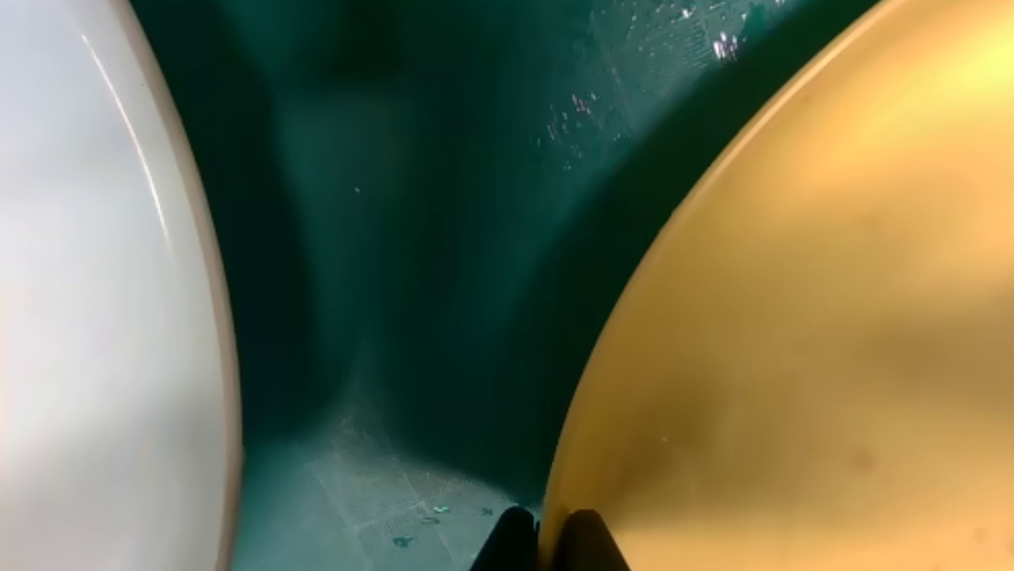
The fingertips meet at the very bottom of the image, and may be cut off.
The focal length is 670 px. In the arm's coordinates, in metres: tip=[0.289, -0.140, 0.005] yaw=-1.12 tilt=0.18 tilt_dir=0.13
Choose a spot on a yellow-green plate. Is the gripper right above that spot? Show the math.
Yellow-green plate: pixel (875, 307)
Going straight down, the gripper lands at: (541, 509)
Error right in the image ≈ 0.047 m
Error up in the image ≈ 0.034 m
Image right, in the arm's axes = (cos(yaw), sin(yaw)) = (cos(-1.12), sin(-1.12)) = (0.436, -0.900)
Image up, in the arm's axes = (-sin(yaw), cos(yaw)) = (0.900, 0.436)
Move = error right × image right + error up × image up = 0.047 × (0.436, -0.900) + 0.034 × (0.900, 0.436) = (0.051, -0.027) m
Goal = tip + move = (0.289, -0.140) + (0.051, -0.027) = (0.340, -0.167) m
Distance to move = √(0.051² + (-0.027)²) = 0.058 m
Lined up (within 0.02 m)? 0.058 ≥ 0.02, so no
